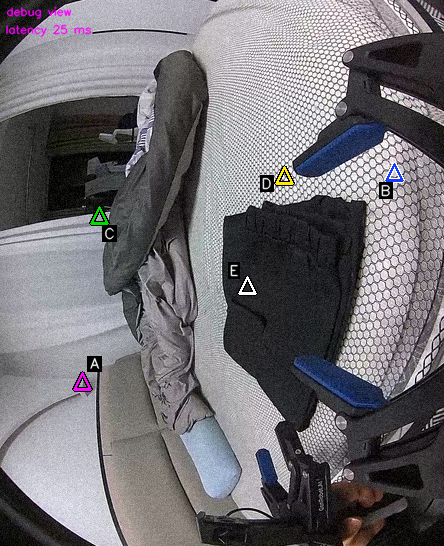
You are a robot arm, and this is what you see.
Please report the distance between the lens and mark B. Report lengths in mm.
139
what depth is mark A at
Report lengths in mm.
1592
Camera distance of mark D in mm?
290
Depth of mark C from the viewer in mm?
1628
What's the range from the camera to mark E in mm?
361
